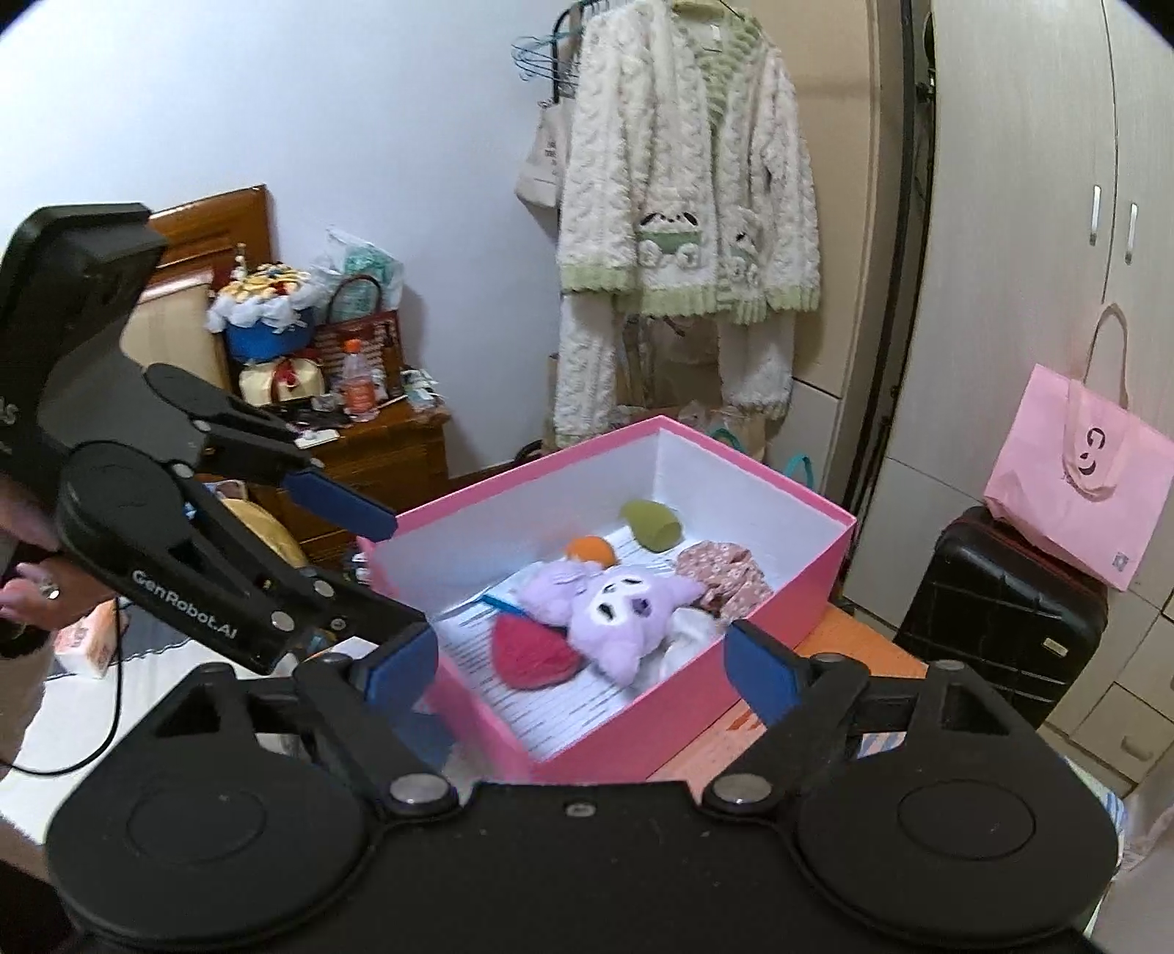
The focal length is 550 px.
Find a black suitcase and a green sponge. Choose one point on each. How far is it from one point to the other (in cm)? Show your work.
Black suitcase: at (996, 604), depth ≈ 67.0 cm
Green sponge: at (654, 525), depth ≈ 48.5 cm
Offset in the image plane ≈ 60.9 cm
Depth offset = 67.0 - 48.5 = 18.5 cm
Total distance = sqrt(offset in the image plane^2 + depth offset^2) = sqrt(60.9^2 + 18.5^2) = 63.6 cm
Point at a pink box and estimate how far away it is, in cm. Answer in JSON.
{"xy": [470, 538], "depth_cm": 40.1}
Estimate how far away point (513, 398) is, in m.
1.62
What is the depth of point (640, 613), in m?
0.34
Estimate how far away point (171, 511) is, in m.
0.13
